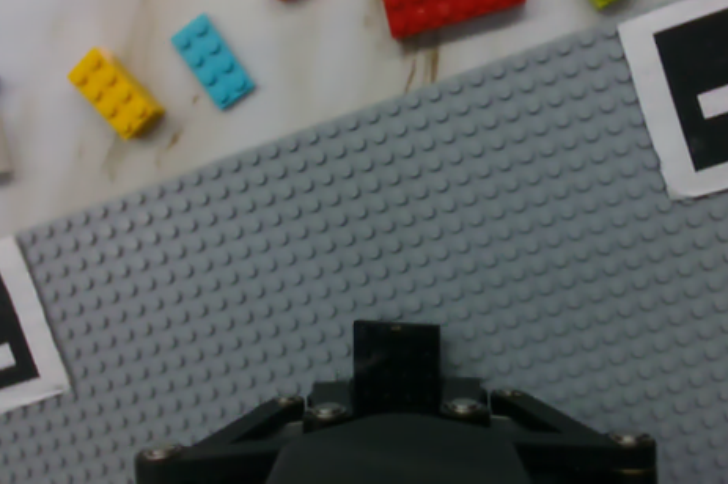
[request] If this photo were rotated 180 degrees, which would then sit nearer the bottom edge, the yellow Lego brick located at (123, 101) or the grey studded baseplate?
A. the yellow Lego brick
B. the grey studded baseplate
[reply] A
[request] Loading items starting from the right side of the image, is the yellow Lego brick located at (123, 101) loaded before or after the grey studded baseplate?
A. after
B. before
[reply] A
[request] Reading the scene left to right like a line of text, which comes first, the yellow Lego brick located at (123, 101) or the grey studded baseplate?
A. the grey studded baseplate
B. the yellow Lego brick
[reply] B
